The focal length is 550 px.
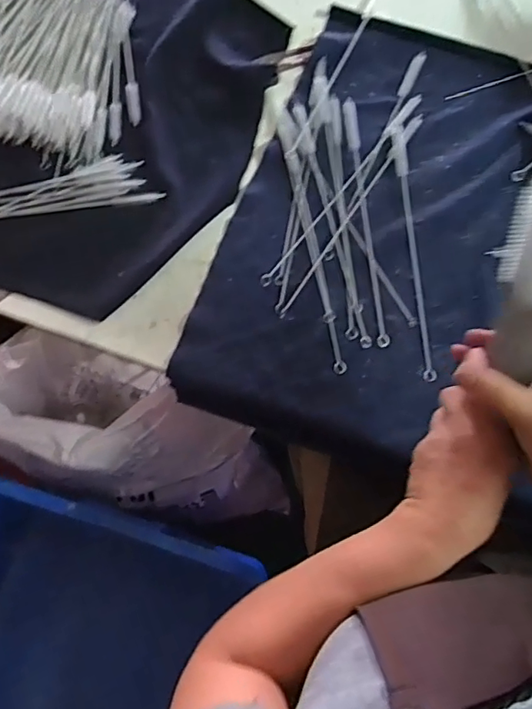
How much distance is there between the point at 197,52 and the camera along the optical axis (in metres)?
0.64

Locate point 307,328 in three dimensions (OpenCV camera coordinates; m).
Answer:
(0.042, -0.026, 0.541)

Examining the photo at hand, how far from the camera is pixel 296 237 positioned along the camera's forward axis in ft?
1.87

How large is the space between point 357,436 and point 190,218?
287mm

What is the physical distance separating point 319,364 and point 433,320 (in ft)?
0.41

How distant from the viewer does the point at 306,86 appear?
62.3cm

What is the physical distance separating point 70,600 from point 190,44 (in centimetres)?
78.7

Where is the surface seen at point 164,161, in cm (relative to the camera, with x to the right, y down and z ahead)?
(-11.2, -21.3, 60.2)

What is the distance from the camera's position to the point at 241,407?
1.774 ft

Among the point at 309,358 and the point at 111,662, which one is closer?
the point at 309,358

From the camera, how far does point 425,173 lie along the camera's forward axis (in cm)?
58.7

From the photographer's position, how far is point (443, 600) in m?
0.35

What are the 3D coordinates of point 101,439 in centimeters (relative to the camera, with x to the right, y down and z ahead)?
(-19.9, 10.3, 66.0)

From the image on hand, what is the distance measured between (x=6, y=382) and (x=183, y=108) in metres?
0.44

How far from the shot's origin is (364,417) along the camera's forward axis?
51.4 cm

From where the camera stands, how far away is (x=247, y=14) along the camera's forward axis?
0.66 m

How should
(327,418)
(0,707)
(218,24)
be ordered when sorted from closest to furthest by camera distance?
(327,418) < (218,24) < (0,707)

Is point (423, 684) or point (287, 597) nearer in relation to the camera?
point (423, 684)

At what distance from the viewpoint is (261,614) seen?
370 millimetres

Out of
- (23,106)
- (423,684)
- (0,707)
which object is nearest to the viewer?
(423,684)

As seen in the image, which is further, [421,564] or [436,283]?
[436,283]

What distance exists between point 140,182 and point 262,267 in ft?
0.54

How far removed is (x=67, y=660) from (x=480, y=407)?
0.77 meters
